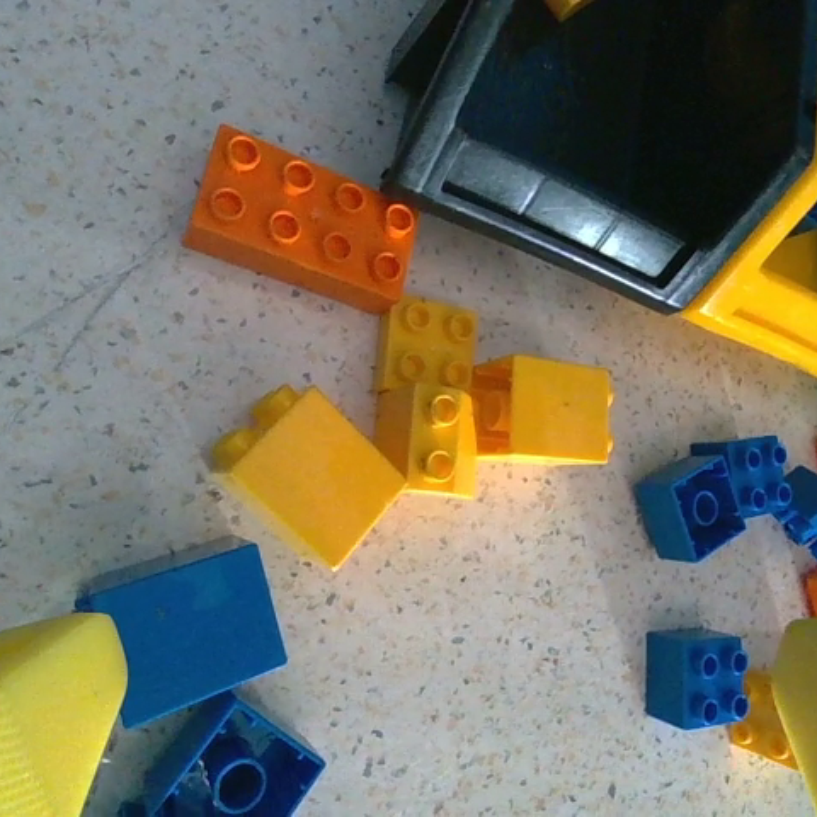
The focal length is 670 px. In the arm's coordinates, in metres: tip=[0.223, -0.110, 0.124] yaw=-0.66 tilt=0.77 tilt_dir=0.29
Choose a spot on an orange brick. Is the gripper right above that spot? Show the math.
Orange brick: at (279, 217)
Going straight down, the gripper lands at: (283, 581)
Gap right in the image ≈ -0.002 m
Gap up in the image ≈ 0.099 m
Image right, in the arm's axes = (cos(yaw), sin(yaw)) = (cos(-0.66), sin(-0.66)) = (0.790, -0.613)
Image up, in the arm's axes = (-sin(yaw), cos(yaw)) = (0.613, 0.790)
Move = gap right × image right + gap up × image up = -0.002 × (0.790, -0.613) + 0.099 × (0.613, 0.790) = (0.059, 0.079) m
Target = tip + move = (0.223, -0.110) + (0.059, 0.079) = (0.282, -0.031) m
Length of the move = √(0.059² + 0.079²) = 0.099 m
Lined up (within 0.02 m)? 0.099 ≥ 0.02, so no
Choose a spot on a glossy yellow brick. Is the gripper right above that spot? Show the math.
Glossy yellow brick: at (307, 472)
Going straight down, the gripper lands at: (283, 581)
Gap right in the image ≈ 0.005 m
Gap up in the image ≈ 0.028 m
Image right, in the arm's axes = (cos(yaw), sin(yaw)) = (cos(-0.66), sin(-0.66)) = (0.790, -0.613)
Image up, in the arm's axes = (-sin(yaw), cos(yaw)) = (0.613, 0.790)
Move = gap right × image right + gap up × image up = 0.005 × (0.790, -0.613) + 0.028 × (0.613, 0.790) = (0.021, 0.019) m
Target = tip + move = (0.223, -0.110) + (0.021, 0.019) = (0.244, -0.091) m
Length of the move = √(0.021² + 0.019²) = 0.028 m
Lined up (within 0.02 m)? 0.028 ≥ 0.02, so no
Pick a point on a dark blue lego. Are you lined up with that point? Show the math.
Dark blue lego: at (756, 458)
Going straight down, the gripper lands at: (283, 581)
Gap right in the image ≈ 0.191 m
Gap up in the image ≈ 0.037 m
Image right, in the arm's axes = (cos(yaw), sin(yaw)) = (cos(-0.66), sin(-0.66)) = (0.790, -0.613)
Image up, in the arm's axes = (-sin(yaw), cos(yaw)) = (0.613, 0.790)
Move = gap right × image right + gap up × image up = 0.191 × (0.790, -0.613) + 0.037 × (0.613, 0.790) = (0.174, -0.088) m
Target = tip + move = (0.223, -0.110) + (0.174, -0.088) = (0.397, -0.198) m
Length of the move = √(0.174² + (-0.088)²) = 0.195 m
Lined up (within 0.02 m)? 0.195 ≥ 0.02, so no
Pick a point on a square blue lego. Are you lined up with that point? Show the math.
Square blue lego: at (697, 668)
Going straight down, the gripper lands at: (283, 581)
Gap right in the image ≈ 0.155 m
Gap up in the image ≈ -0.040 m
Image right, in the arm's axes = (cos(yaw), sin(yaw)) = (cos(-0.66), sin(-0.66)) = (0.790, -0.613)
Image up, in the arm's axes = (-sin(yaw), cos(yaw)) = (0.613, 0.790)
Move = gap right × image right + gap up × image up = 0.155 × (0.790, -0.613) + (-0.040) × (0.613, 0.790) = (0.098, -0.127) m
Target = tip + move = (0.223, -0.110) + (0.098, -0.127) = (0.321, -0.237) m
Length of the move = √(0.098² + (-0.127)²) = 0.160 m
Lined up (within 0.02 m)? 0.160 ≥ 0.02, so no
